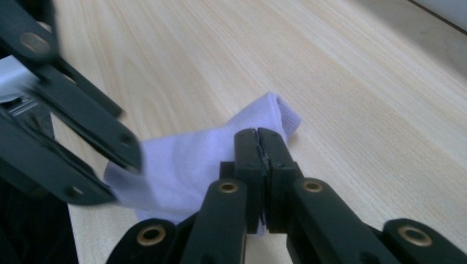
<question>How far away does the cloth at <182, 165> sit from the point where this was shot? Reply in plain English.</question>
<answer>Maybe 10.2 cm.</answer>
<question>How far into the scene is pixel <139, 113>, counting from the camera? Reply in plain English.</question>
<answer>16.5 cm.</answer>
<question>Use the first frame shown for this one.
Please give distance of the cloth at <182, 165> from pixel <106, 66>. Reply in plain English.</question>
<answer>~13.8 cm</answer>
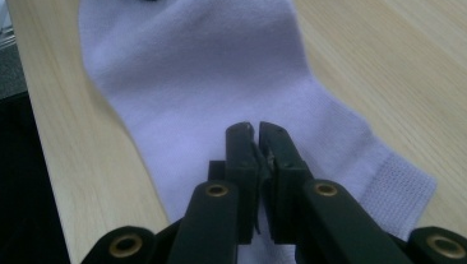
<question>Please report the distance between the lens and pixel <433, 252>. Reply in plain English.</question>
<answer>Its depth is about 5.3 cm.</answer>
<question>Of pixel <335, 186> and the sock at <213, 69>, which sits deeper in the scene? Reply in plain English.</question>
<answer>The sock at <213, 69> is more distant.</answer>
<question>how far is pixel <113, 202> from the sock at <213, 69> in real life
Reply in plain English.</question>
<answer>I'd say 6.9 cm.</answer>
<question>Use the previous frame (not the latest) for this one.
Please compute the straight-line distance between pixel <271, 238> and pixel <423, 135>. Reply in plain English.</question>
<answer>About 10.0 cm, straight-line.</answer>
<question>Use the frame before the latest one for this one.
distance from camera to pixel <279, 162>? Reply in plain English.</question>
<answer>7.5 cm.</answer>
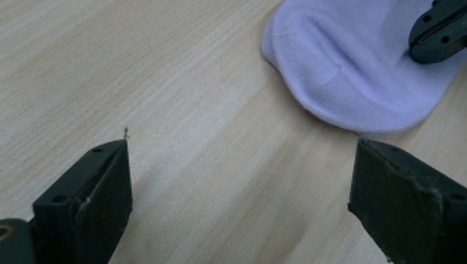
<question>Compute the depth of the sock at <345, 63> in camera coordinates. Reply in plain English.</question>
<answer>Approximately 14.4 cm.</answer>
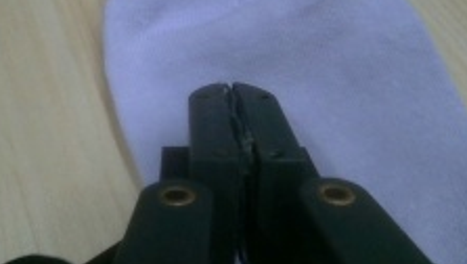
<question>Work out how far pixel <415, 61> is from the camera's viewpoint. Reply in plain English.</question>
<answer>Roughly 13.4 cm from the viewpoint.</answer>
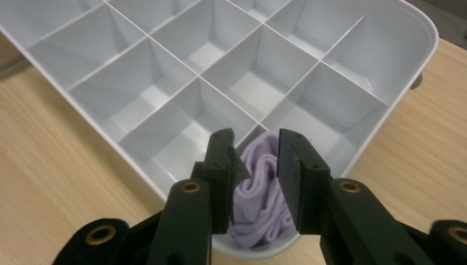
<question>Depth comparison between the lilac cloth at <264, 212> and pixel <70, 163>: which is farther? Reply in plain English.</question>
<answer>My answer is pixel <70, 163>.</answer>
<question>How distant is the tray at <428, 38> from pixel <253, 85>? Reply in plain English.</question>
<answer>~14.7 cm</answer>
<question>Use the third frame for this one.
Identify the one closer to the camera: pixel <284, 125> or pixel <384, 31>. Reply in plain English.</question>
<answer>Pixel <284, 125> sits closer.</answer>
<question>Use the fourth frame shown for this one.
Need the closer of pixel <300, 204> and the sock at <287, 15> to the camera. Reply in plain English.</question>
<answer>Pixel <300, 204> is closest.</answer>
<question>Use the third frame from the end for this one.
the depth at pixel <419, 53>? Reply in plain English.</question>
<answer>The depth is 14.5 cm.</answer>
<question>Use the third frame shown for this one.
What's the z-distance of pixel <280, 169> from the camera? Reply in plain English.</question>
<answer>12.4 cm.</answer>
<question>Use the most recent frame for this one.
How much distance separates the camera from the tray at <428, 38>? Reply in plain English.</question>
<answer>Looks like 18.2 cm.</answer>
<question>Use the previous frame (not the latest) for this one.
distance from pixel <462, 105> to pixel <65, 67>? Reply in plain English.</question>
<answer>Just about 10.9 cm.</answer>
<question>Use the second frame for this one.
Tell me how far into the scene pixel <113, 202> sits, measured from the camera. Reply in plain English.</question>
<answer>11.3 cm.</answer>
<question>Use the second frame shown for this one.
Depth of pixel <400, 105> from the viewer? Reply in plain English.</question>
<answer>About 12.8 cm.</answer>
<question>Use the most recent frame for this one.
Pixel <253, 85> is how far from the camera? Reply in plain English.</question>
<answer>Estimated at 24.7 cm.</answer>
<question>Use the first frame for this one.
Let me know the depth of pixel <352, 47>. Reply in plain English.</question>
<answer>Close to 16.5 cm.</answer>
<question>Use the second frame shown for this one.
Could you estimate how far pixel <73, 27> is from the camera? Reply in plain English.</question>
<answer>Around 15.2 cm.</answer>
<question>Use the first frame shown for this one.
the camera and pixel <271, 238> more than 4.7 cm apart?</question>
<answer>yes</answer>
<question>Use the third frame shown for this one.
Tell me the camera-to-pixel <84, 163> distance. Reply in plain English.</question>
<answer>Roughly 7.4 cm from the viewpoint.</answer>
